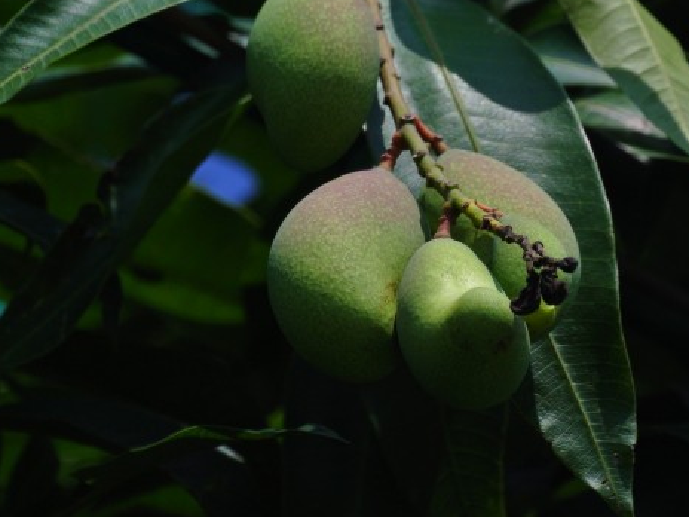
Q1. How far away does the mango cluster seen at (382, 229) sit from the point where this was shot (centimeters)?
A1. ~94.5 centimeters

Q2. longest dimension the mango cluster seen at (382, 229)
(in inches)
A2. ~7.0 inches

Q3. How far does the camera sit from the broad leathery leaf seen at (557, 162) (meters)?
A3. ~1.109 meters

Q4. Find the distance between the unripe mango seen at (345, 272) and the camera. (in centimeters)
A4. ~92.8 centimeters

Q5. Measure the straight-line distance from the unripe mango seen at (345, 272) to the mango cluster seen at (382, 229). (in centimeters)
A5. ~2.7 centimeters

